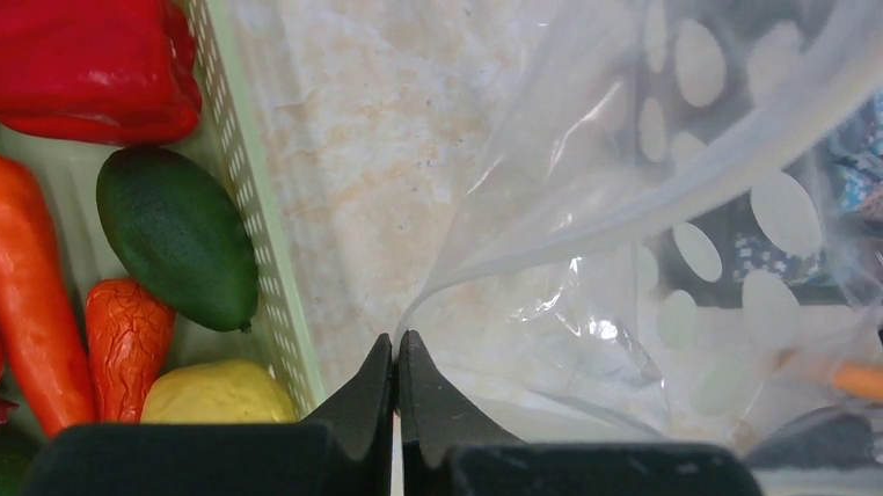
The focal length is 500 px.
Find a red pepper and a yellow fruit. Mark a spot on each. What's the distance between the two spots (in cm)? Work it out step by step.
Red pepper: pixel (72, 68), depth: about 19.5 cm
Yellow fruit: pixel (226, 391), depth: about 22.4 cm
Offset in the image plane: about 14.3 cm
Depth offset = 22.4 - 19.5 = 2.9 cm
Distance = sqrt(offset in the image plane^2 + depth offset^2) = sqrt(14.3^2 + 2.9^2) = 14.6 cm
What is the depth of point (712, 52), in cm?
37.0
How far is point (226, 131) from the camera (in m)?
0.24
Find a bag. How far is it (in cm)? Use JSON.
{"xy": [646, 307], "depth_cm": 38.0}
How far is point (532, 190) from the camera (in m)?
0.35
